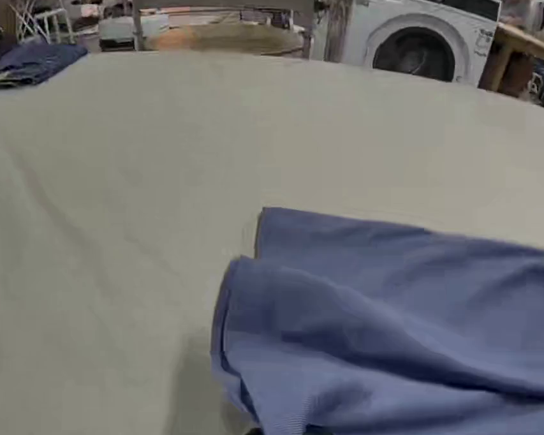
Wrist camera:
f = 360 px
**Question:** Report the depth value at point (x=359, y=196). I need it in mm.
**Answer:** 397 mm

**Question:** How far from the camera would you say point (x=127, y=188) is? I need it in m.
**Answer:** 0.37 m

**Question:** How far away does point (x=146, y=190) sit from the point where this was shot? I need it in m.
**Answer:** 0.37 m

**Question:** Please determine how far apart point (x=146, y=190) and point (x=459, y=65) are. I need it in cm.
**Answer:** 141 cm

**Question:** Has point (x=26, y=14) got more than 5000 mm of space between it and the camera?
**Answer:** no

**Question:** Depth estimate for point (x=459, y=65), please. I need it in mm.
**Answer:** 1286 mm

